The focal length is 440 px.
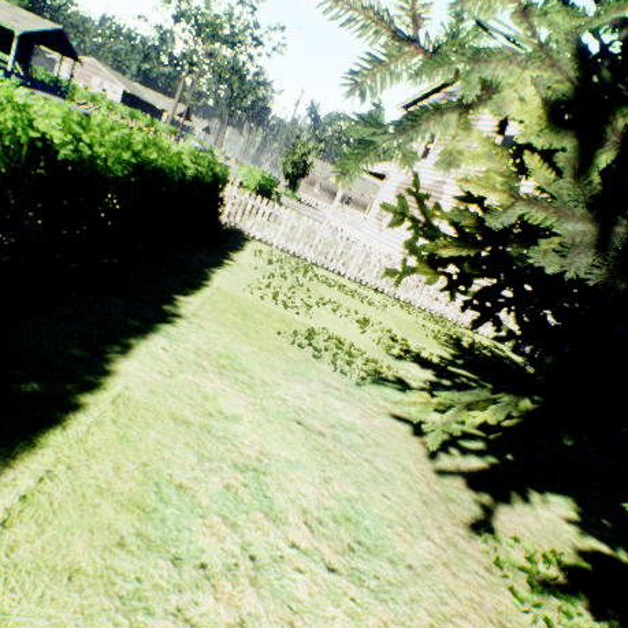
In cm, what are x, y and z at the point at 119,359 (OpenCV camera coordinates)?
(-181, 42, 404)

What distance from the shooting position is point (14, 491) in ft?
7.76

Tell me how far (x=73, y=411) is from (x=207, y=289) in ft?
13.4

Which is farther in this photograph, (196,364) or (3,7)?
(3,7)

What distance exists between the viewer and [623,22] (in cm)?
472

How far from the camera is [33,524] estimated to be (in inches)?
88.4

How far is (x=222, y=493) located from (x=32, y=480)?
1152 millimetres

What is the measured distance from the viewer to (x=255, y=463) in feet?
11.4

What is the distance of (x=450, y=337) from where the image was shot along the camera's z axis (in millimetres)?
11920

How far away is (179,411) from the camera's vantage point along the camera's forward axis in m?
3.69

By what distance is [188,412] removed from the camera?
3.72 metres

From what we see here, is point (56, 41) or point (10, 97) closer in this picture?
point (10, 97)

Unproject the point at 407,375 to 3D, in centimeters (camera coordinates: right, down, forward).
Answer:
(152, 101, 726)

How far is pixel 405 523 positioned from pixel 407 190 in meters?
4.40

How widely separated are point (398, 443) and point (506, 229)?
322cm

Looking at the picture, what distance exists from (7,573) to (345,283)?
38.0 feet

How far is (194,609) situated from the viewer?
2.20m

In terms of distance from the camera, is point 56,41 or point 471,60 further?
point 56,41

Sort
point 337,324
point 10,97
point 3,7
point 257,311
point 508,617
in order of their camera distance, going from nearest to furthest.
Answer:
point 508,617, point 10,97, point 257,311, point 337,324, point 3,7

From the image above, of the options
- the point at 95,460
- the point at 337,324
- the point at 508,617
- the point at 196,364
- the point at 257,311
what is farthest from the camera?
the point at 337,324

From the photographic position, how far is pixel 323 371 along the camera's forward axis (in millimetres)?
5883

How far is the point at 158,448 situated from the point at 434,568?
2192 mm

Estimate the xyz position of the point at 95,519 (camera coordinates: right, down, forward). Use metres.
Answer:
(-1.22, 1.14, 2.42)
